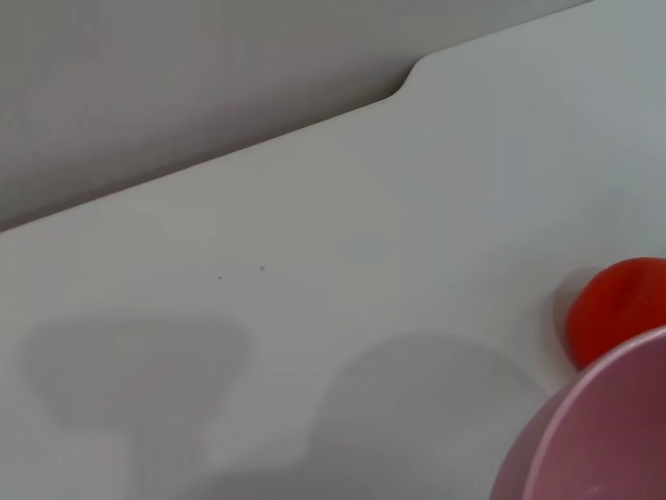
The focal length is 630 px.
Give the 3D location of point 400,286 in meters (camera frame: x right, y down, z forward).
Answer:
(0.042, 0.019, 0.358)

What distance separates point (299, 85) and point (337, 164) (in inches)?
2.44

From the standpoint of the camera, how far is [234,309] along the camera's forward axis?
0.332 meters

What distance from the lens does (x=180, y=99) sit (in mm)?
367

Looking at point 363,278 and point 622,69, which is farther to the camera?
point 622,69

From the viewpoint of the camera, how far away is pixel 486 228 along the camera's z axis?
1.288ft

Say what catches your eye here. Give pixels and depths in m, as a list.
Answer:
- red-orange pear-like fruit [625, 307]: 0.327 m

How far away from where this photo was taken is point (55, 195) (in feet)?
1.228

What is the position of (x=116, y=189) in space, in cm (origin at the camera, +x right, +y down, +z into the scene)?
(-13.1, -4.0, 39.9)

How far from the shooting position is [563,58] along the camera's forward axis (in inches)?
19.52

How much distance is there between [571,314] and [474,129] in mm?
147

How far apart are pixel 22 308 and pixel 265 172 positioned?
0.154 m

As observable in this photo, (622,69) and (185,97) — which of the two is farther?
(622,69)

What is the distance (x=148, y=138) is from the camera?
37.8 centimetres

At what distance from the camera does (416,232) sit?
38.1 centimetres

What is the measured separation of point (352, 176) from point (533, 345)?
146 mm

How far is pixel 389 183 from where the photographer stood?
39.8 centimetres
